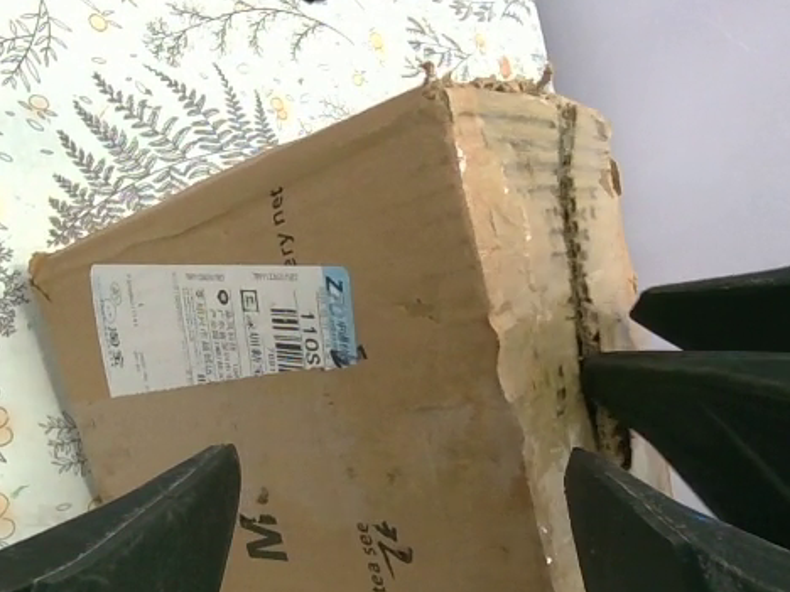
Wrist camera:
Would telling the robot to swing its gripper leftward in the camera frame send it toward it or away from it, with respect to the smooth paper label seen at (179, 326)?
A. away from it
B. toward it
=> B
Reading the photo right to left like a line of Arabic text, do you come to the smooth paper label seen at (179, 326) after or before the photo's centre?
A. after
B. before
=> A
